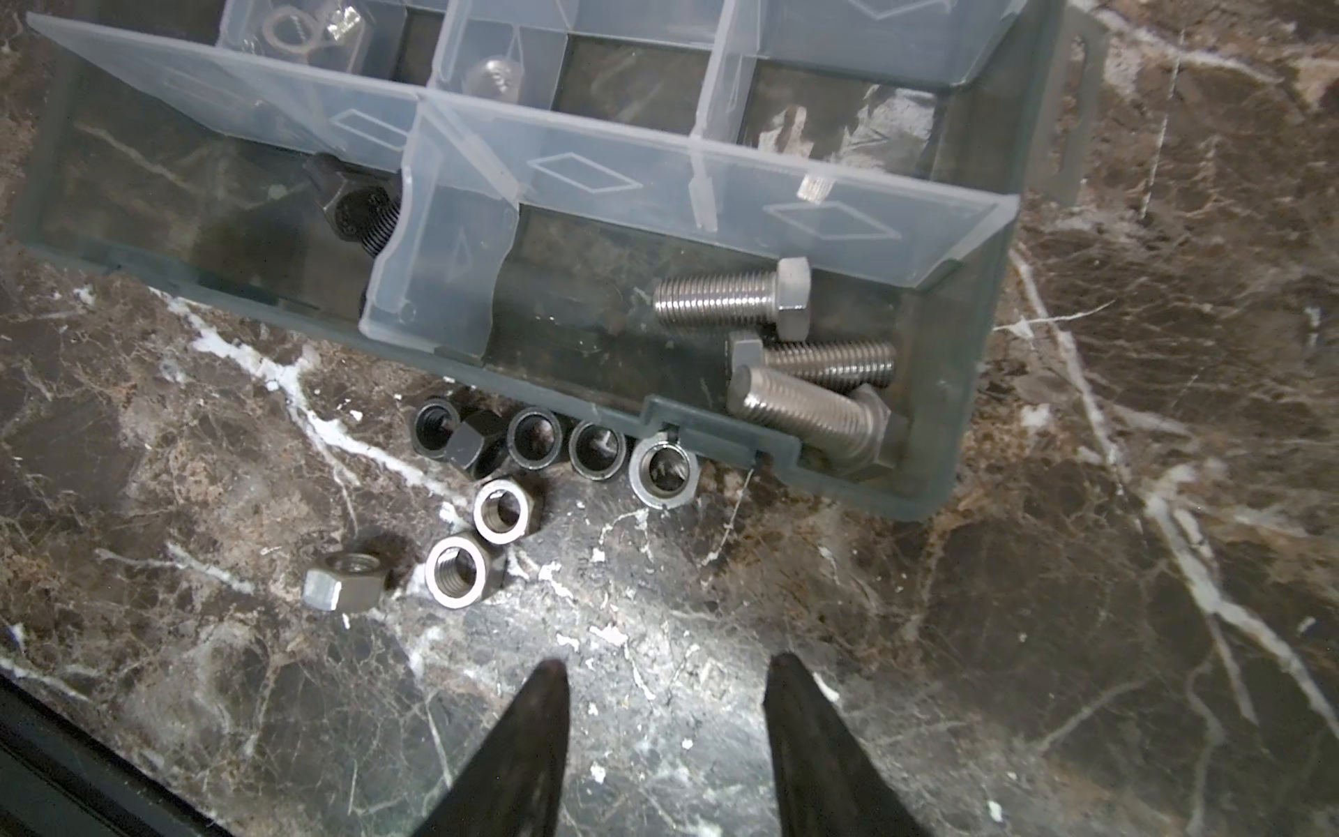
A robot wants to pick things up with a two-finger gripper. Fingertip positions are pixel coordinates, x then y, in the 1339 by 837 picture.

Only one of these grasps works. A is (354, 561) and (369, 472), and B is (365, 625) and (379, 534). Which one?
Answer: B

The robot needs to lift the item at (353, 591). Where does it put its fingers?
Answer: [[348, 627], [376, 526]]

